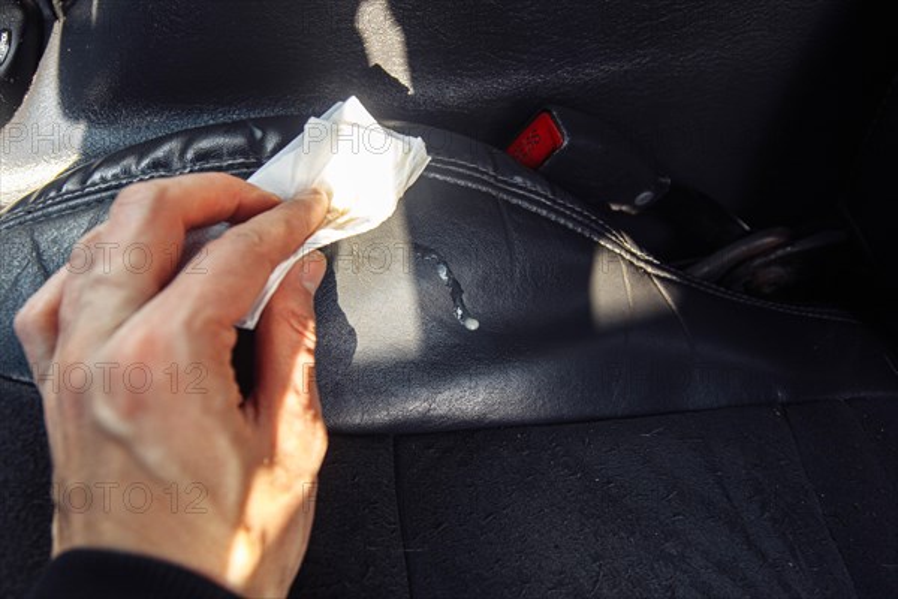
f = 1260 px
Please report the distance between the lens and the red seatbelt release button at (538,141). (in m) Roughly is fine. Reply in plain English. The red seatbelt release button at (538,141) lies at roughly 0.68 metres from the camera.
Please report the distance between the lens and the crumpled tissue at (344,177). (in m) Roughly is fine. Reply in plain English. The crumpled tissue at (344,177) lies at roughly 0.57 metres from the camera.
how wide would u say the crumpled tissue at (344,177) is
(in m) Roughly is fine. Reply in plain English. For the crumpled tissue at (344,177), the width is 0.06 metres.
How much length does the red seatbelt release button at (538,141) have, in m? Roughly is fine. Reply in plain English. The overall length of the red seatbelt release button at (538,141) works out to 0.03 metres.
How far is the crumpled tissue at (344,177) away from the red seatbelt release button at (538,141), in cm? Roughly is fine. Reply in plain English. From the crumpled tissue at (344,177) to the red seatbelt release button at (538,141) it is 15 centimetres.
